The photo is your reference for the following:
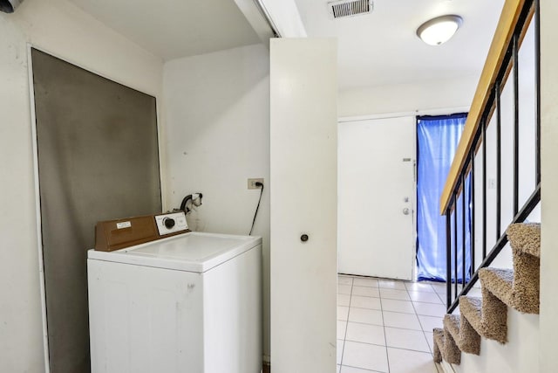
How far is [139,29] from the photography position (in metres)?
1.72

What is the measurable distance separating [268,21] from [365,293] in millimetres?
2810

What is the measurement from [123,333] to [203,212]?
94 centimetres

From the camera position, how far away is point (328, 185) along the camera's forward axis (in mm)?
1397

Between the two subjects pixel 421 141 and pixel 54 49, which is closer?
pixel 54 49

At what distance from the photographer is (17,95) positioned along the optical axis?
4.18ft

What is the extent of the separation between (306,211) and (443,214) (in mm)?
952

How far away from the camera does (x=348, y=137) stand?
3.41m

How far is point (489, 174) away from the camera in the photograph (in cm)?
278

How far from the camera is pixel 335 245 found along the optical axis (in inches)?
55.3

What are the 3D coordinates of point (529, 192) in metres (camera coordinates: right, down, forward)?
(2.77, 0.07, 2.76)

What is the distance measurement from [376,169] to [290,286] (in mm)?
2369

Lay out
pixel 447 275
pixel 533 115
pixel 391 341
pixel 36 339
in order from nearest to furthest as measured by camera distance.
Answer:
1. pixel 36 339
2. pixel 447 275
3. pixel 391 341
4. pixel 533 115

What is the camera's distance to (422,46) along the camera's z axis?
238cm

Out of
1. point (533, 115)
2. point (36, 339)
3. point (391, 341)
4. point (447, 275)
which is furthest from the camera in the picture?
point (533, 115)

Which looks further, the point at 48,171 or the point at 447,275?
the point at 447,275

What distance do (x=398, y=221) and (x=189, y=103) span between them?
2.81 meters

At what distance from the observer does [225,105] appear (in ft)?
6.44

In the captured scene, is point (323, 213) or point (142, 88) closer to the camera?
point (323, 213)

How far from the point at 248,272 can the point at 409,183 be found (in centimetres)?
254

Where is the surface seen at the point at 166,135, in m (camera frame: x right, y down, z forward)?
(-0.96, -0.43, 2.12)

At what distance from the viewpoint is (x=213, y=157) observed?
2.00 metres

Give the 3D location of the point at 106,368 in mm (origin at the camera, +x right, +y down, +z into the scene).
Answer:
(-918, 967, 1332)
